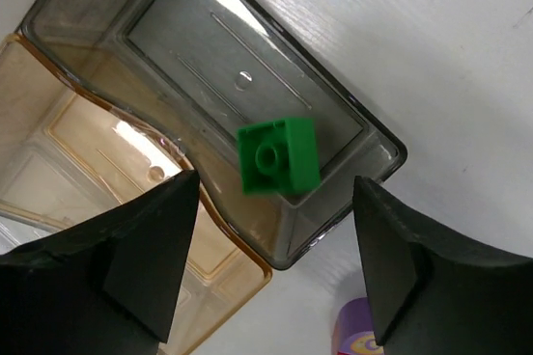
### Compute the depth of the small green brick in camera coordinates. Give it in centimeters. Round it. Format: JSON
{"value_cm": 19}

